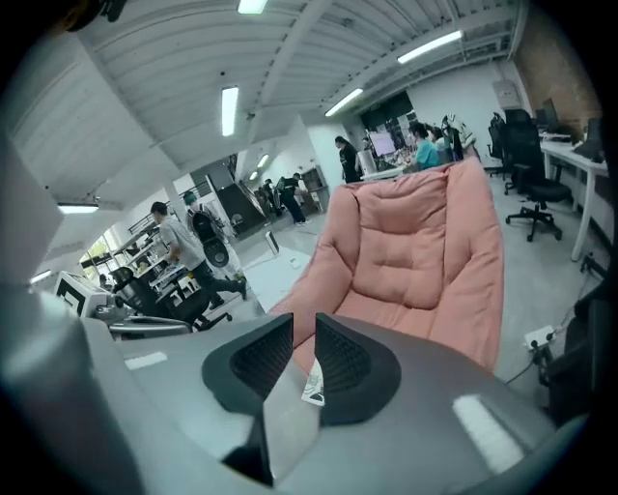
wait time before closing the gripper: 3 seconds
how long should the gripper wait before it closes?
it should wait 3 seconds.
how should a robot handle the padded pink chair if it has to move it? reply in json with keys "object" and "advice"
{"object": "padded pink chair", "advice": "push or grip it gently by a firm part and avoid snagging the soft fabric"}
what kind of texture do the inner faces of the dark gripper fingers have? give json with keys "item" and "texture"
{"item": "gripper fingers", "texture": "ridged or grid-like"}
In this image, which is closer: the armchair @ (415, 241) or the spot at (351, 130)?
the armchair @ (415, 241)
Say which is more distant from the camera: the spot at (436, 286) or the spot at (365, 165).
the spot at (365, 165)
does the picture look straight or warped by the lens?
it looks warped, with a wide fisheye curve and dark corners.
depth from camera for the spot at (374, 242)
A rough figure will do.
579 millimeters
